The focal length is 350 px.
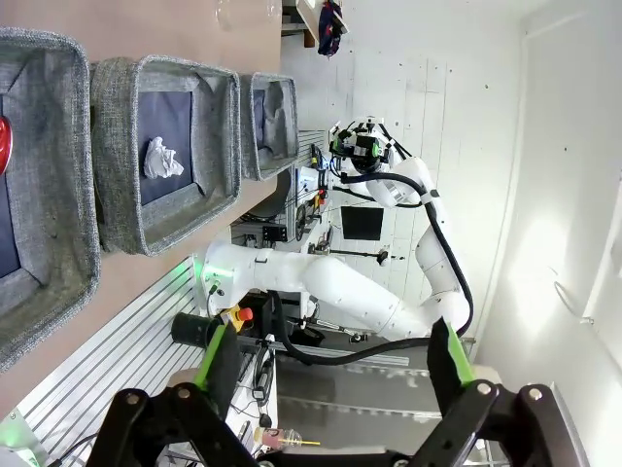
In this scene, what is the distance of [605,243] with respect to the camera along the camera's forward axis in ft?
5.507

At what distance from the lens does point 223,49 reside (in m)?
0.609

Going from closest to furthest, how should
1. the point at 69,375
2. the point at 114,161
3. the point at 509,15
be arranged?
1. the point at 114,161
2. the point at 69,375
3. the point at 509,15

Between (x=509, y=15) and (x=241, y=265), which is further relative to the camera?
(x=509, y=15)

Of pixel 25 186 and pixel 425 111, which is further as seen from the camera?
pixel 425 111

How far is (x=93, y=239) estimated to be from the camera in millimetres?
260

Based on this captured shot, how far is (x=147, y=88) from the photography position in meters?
0.405

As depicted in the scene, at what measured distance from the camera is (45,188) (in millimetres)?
256

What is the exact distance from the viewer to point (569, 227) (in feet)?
7.163

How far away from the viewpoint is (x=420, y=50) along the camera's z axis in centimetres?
295.1

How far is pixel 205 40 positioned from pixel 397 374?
3.838 m

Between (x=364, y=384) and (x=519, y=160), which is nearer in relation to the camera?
(x=519, y=160)

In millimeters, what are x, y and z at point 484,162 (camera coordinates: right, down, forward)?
(1705, -757, 3212)

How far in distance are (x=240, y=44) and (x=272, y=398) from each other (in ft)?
4.327

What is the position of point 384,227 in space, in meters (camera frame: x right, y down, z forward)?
(0.726, -0.117, 3.631)

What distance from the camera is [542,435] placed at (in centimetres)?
6.7

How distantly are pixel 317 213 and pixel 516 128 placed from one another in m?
2.267

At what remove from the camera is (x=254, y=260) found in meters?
0.925

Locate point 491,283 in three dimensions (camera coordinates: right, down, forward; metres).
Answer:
(2.010, 0.514, 3.655)

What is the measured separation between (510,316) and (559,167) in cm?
155.7

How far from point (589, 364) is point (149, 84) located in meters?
2.674

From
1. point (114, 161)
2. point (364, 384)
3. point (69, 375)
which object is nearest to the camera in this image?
point (114, 161)

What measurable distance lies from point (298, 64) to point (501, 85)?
6.631 ft
